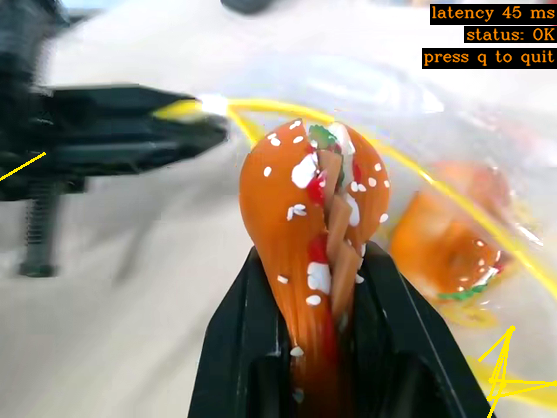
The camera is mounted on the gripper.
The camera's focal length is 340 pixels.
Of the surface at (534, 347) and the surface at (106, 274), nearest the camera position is the surface at (534, 347).
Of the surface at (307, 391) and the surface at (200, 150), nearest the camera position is the surface at (307, 391).
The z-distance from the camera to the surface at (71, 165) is 133 millimeters.
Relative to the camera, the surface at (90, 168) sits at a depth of 137 millimeters.
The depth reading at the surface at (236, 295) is 69 millimeters.
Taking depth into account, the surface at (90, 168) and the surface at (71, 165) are 7 millimeters apart.
